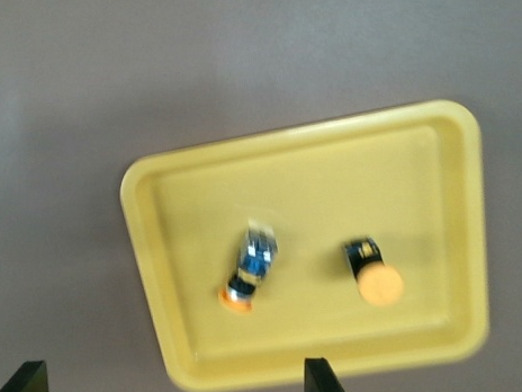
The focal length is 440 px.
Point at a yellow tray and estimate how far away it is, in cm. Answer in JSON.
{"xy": [390, 175], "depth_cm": 42.3}
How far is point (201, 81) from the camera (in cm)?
41.3
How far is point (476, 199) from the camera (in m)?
0.398
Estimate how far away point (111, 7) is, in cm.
40.1
